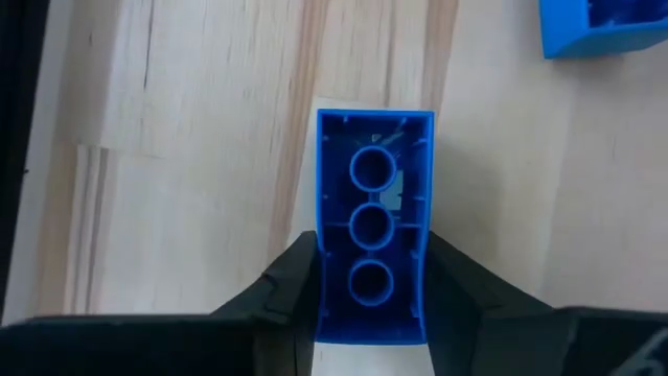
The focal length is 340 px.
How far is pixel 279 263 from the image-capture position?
0.08m

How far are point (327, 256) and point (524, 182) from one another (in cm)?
7.2

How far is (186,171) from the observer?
0.12 metres

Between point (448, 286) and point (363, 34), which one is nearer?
point (448, 286)

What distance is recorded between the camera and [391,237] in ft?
0.29

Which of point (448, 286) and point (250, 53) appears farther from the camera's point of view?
point (250, 53)

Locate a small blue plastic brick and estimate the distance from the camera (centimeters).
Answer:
(373,245), 9.0 centimeters

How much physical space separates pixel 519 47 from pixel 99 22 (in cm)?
14.5

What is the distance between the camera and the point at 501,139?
114 millimetres

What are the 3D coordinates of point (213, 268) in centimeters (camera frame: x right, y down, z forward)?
(-4.2, 2.8, 11.8)

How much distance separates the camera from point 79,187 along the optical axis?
0.12 m

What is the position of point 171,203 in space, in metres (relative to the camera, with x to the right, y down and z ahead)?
(-0.056, 0.005, 0.118)

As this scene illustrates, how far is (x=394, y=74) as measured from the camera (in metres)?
0.12

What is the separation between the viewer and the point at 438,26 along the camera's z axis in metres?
0.11

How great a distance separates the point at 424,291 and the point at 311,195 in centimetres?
4.9

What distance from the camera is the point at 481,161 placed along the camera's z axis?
0.374ft

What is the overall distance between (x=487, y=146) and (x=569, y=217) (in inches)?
1.45
